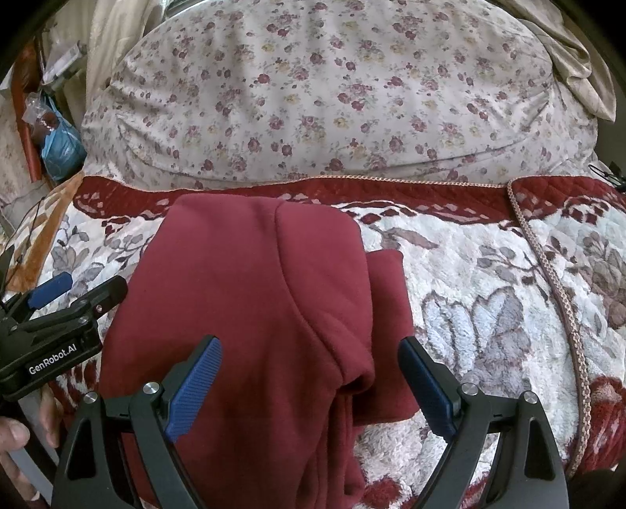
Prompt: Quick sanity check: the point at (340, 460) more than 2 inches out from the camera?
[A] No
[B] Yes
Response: B

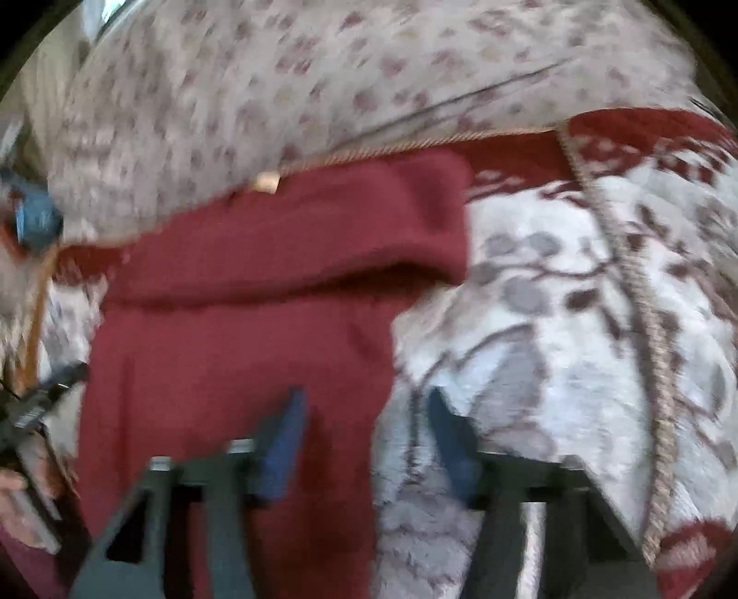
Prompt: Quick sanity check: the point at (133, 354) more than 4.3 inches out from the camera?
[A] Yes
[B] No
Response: A

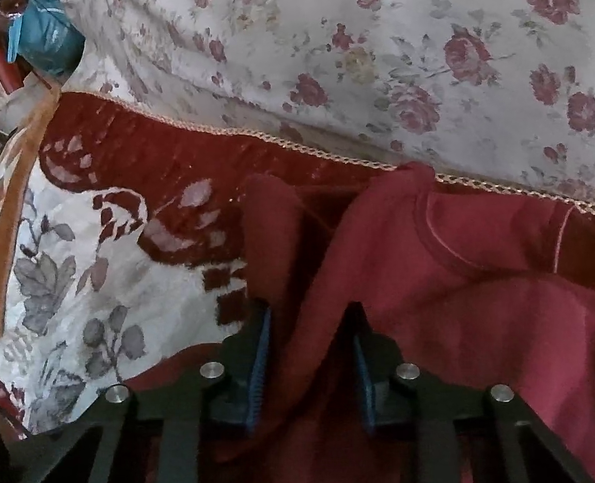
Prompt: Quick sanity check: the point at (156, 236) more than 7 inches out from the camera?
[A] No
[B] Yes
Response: B

